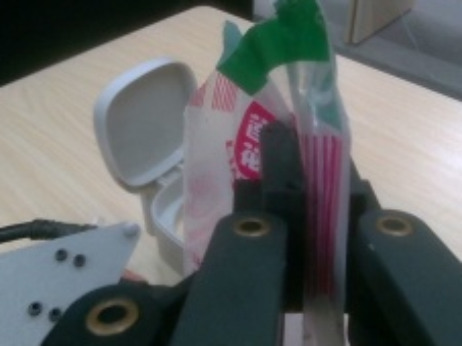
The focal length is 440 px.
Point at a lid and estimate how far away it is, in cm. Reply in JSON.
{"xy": [141, 102], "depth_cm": 26.3}
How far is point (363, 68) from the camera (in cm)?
61.2
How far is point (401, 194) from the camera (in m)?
0.426
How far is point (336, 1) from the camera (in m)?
2.397
